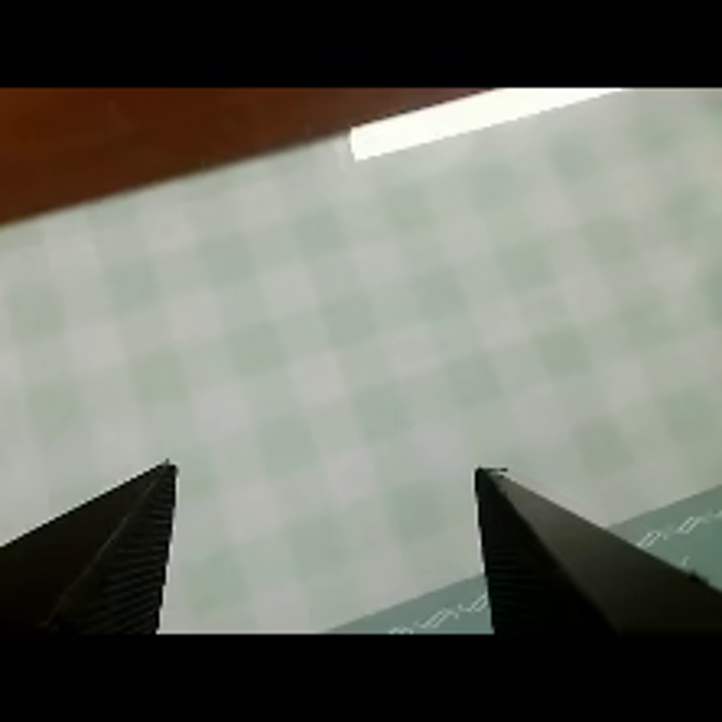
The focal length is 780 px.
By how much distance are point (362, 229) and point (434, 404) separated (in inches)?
5.84

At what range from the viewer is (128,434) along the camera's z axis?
1.826 feet

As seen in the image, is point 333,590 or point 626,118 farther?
point 626,118

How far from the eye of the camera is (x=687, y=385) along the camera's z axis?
611mm

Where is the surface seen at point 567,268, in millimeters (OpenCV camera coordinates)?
(163, -73, 624)

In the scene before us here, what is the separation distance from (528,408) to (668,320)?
13.7 cm

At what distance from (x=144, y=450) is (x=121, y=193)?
201 millimetres

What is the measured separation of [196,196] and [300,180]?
0.082 meters

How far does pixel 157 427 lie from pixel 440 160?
12.03 inches

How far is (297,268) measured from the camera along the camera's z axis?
600 mm

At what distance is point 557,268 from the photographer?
2.043ft

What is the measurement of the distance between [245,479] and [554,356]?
252mm

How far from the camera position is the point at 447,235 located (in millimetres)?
619

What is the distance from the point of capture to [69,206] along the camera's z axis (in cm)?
59.4

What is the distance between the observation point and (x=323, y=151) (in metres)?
0.625

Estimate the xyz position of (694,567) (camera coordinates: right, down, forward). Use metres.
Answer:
(0.243, 0.151, 0.576)

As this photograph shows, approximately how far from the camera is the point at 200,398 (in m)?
0.568

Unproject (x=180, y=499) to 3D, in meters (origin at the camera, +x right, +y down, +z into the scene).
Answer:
(-0.128, 0.098, 0.548)

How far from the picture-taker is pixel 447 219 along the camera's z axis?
2.040 ft
